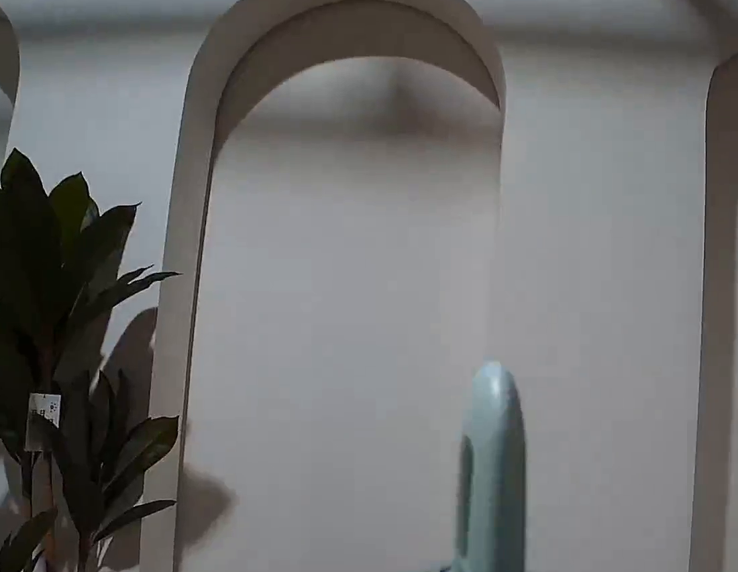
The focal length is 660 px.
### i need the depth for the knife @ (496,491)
0.1 m

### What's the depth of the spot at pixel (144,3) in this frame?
1.8 m

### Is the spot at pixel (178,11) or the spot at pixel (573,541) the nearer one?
the spot at pixel (573,541)

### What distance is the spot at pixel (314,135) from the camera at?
1.9 m

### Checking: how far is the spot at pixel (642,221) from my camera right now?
1.5 m

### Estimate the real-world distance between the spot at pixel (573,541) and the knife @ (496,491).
1.5 m

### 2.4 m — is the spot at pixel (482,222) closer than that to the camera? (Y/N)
Y

